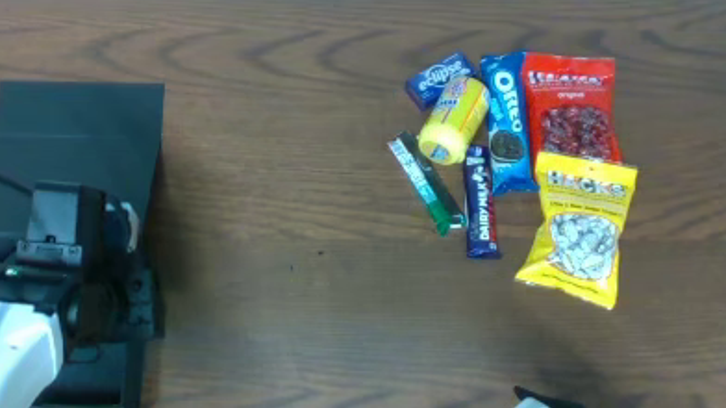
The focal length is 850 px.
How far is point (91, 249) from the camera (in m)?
0.684
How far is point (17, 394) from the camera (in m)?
0.536
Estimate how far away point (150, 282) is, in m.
0.767
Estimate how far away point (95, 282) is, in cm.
72.4
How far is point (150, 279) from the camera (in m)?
0.767
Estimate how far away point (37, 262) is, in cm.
65.3
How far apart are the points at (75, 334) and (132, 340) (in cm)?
15.8
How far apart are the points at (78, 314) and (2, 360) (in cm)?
9.5
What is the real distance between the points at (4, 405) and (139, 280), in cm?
26.6
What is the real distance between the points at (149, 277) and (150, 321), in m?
0.040
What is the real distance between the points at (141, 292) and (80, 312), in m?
0.149
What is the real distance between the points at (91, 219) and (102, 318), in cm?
8.8
